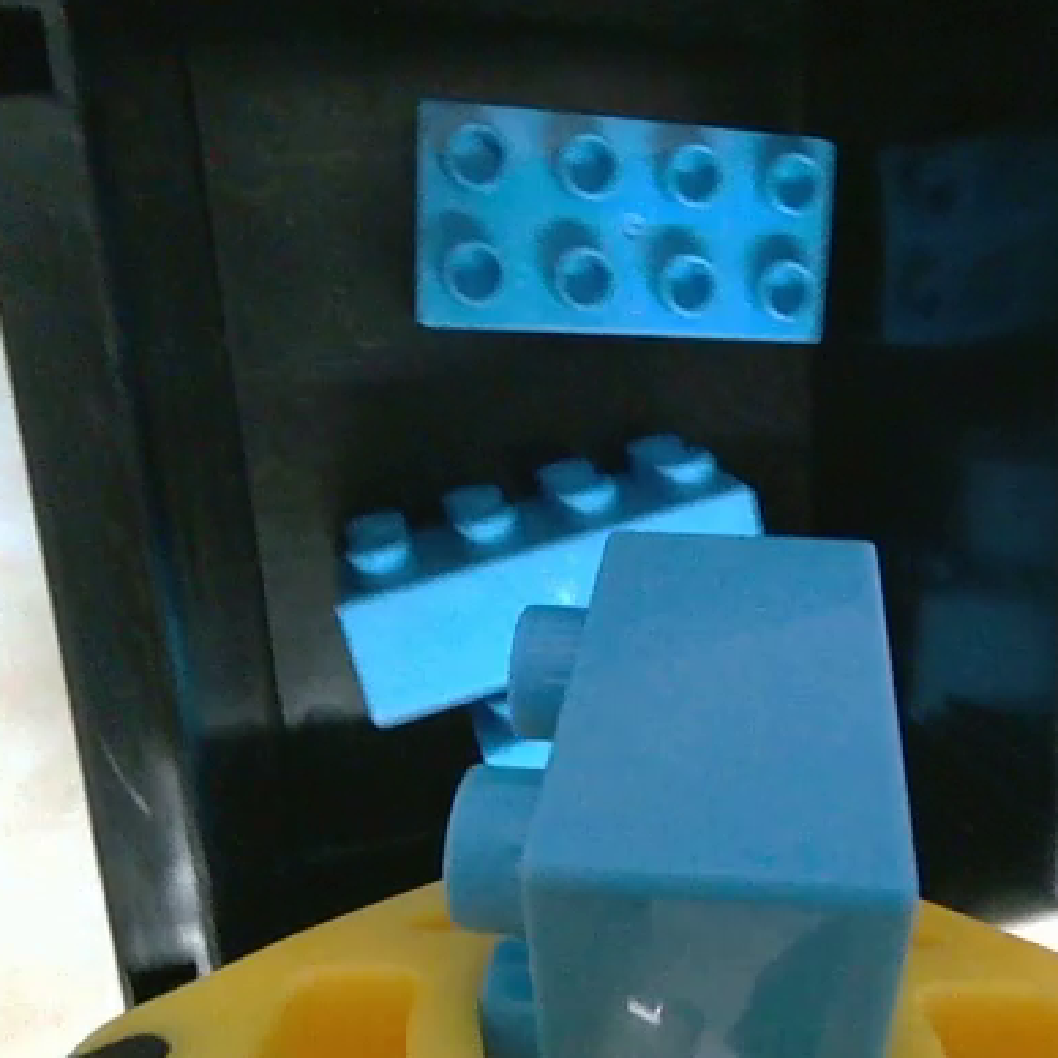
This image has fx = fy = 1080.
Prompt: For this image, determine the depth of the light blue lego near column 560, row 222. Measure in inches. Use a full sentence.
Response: The estimated depth of the light blue lego near column 560, row 222 from the camera is 6.1 inches.

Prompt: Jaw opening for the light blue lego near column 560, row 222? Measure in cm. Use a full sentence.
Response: A gripper closing on the light blue lego near column 560, row 222 needs an opening of about 3.1 centimetres.

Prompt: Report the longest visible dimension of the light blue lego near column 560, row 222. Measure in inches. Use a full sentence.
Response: The span of the light blue lego near column 560, row 222 along its longest direction is 2.4 inches.

